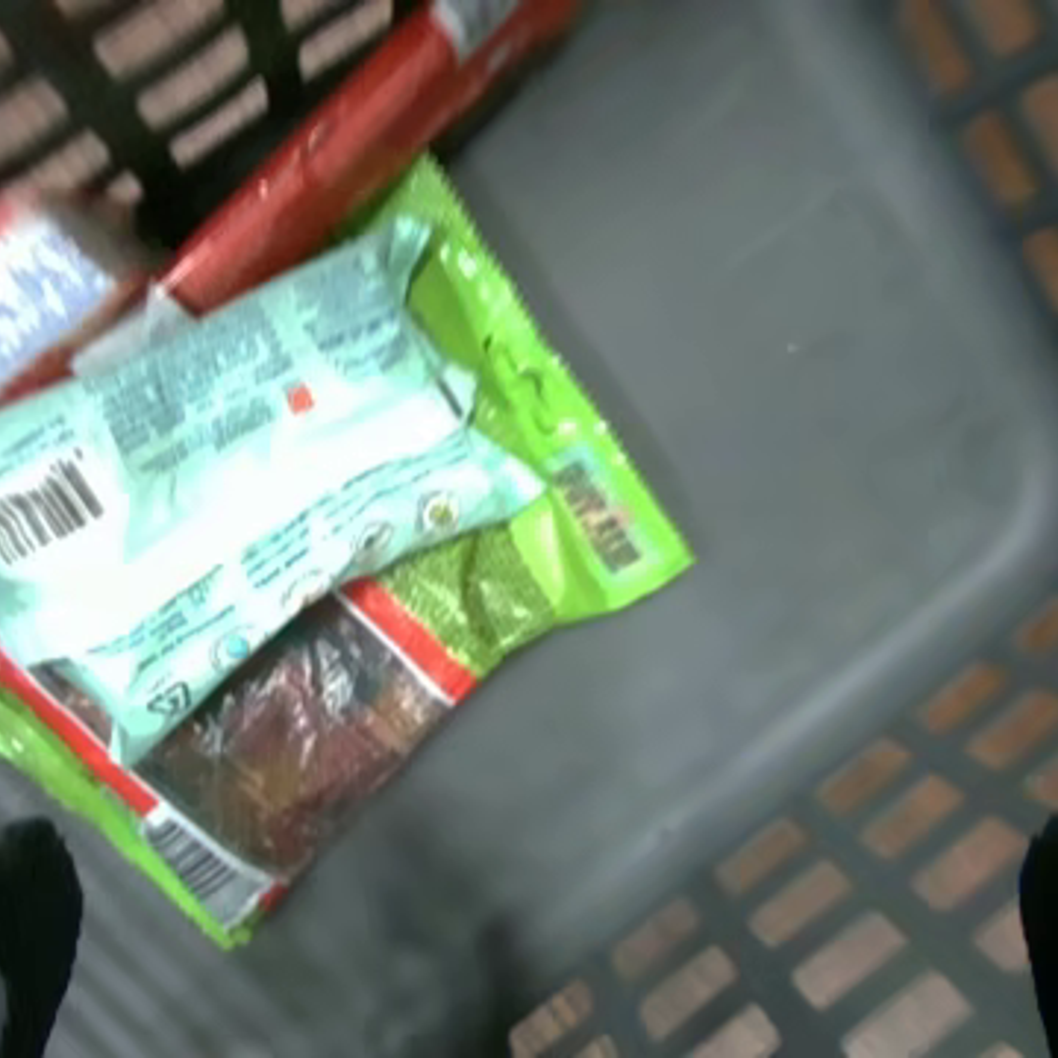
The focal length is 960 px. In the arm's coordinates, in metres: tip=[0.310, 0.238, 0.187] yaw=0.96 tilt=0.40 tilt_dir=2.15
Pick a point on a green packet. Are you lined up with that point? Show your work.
Green packet: at (527, 530)
Going straight down, the gripper lands at: (458, 612)
Offset right in the image ≈ 0.019 m
Offset up in the image ≈ 0.021 m
Image right, in the arm's axes = (cos(yaw), sin(yaw)) = (cos(0.96), sin(0.96)) = (0.574, 0.819)
Image up, in the arm's axes = (-sin(yaw), cos(yaw)) = (-0.819, 0.574)
Move = offset right × image right + offset up × image up = 0.019 × (0.574, 0.819) + 0.021 × (-0.819, 0.574) = (-0.006, 0.028) m
New position = tip + move = (0.310, 0.238) + (-0.006, 0.028) = (0.304, 0.266) m
Distance to move = √((-0.006)² + 0.028²) = 0.029 m
Lined up (within 0.02 m)? 0.029 ≥ 0.02, so no
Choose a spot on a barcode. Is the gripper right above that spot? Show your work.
Barcode: at (42, 509)
Going straight down, the gripper lands at: (458, 612)
Offset right in the image ≈ -0.084 m
Offset up in the image ≈ 0.029 m
Image right, in the arm's axes = (cos(yaw), sin(yaw)) = (cos(0.96), sin(0.96)) = (0.574, 0.819)
Image up, in the arm's axes = (-sin(yaw), cos(yaw)) = (-0.819, 0.574)
Move = offset right × image right + offset up × image up = -0.084 × (0.574, 0.819) + 0.029 × (-0.819, 0.574) = (-0.072, -0.052) m
New position = tip + move = (0.310, 0.238) + (-0.072, -0.052) = (0.238, 0.186) m
Distance to move = √((-0.072)² + (-0.052)²) = 0.089 m
Lined up (within 0.02 m)? 0.089 ≥ 0.02, so no
